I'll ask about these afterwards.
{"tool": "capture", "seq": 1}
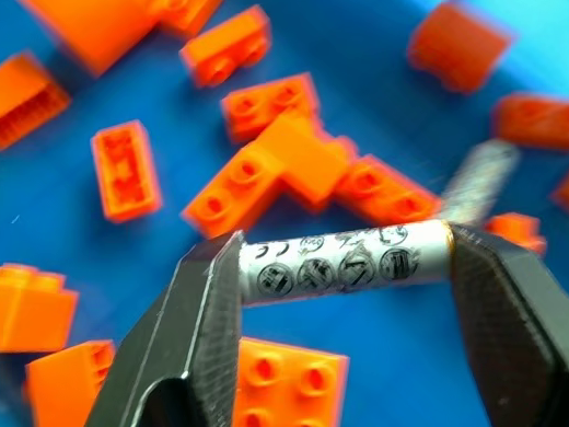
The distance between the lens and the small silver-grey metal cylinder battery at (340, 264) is 0.10 m.
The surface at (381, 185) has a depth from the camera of 0.14 m.
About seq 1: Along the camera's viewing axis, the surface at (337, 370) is 0.13 m out.
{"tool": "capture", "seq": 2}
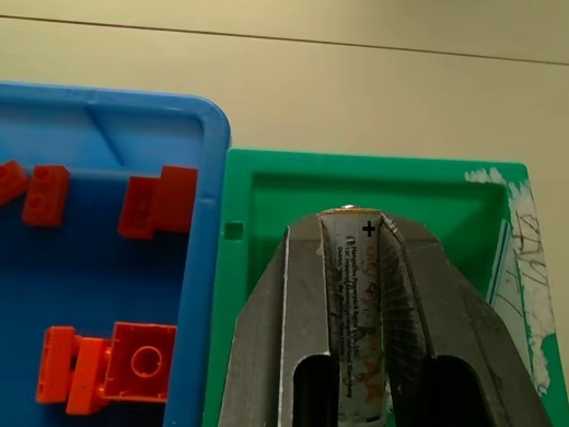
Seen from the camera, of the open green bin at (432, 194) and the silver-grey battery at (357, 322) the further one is the open green bin.
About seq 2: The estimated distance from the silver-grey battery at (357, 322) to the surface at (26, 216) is 0.19 m.
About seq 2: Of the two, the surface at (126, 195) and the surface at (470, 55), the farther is the surface at (470, 55).
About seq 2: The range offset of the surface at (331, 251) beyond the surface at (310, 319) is 0.03 m.
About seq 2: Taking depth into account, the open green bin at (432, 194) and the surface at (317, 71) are 0.14 m apart.
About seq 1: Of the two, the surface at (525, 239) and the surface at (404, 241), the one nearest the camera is the surface at (404, 241).
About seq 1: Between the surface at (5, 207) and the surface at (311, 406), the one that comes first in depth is the surface at (311, 406).
